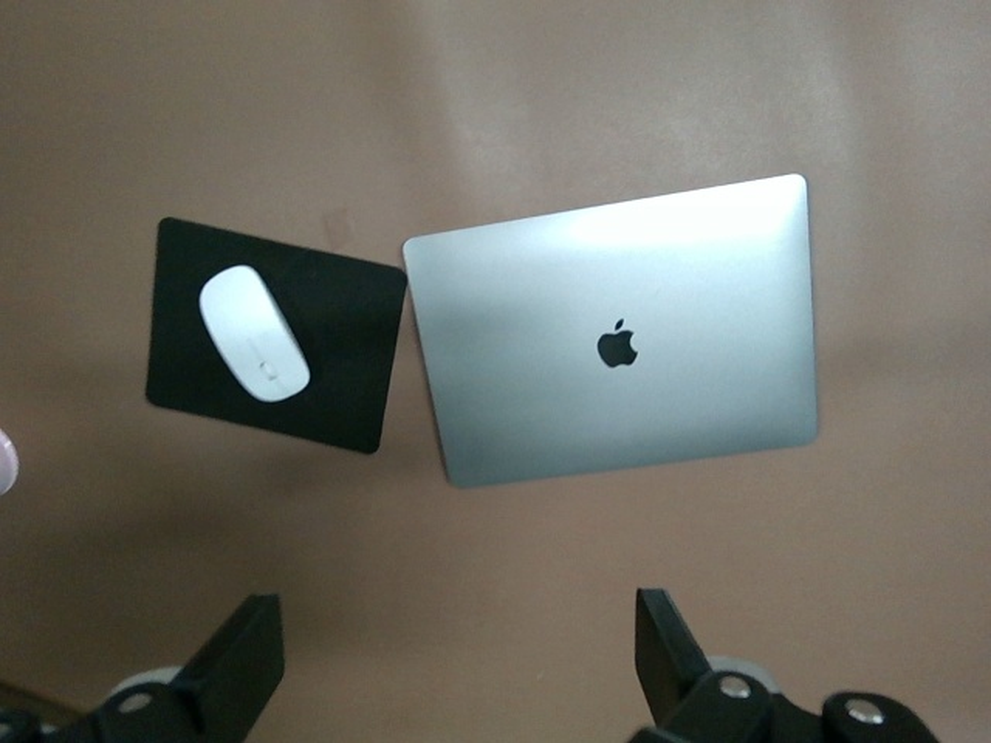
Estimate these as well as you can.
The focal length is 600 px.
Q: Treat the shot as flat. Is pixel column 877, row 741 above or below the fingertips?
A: In the shot, pixel column 877, row 741 is below the fingertips.
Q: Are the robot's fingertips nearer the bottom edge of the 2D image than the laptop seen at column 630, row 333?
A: Yes.
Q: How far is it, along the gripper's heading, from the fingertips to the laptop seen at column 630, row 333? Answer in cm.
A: 31.3 cm more.
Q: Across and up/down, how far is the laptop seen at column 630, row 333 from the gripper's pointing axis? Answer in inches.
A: Shift 4.4 in to the right and 2.8 in up.
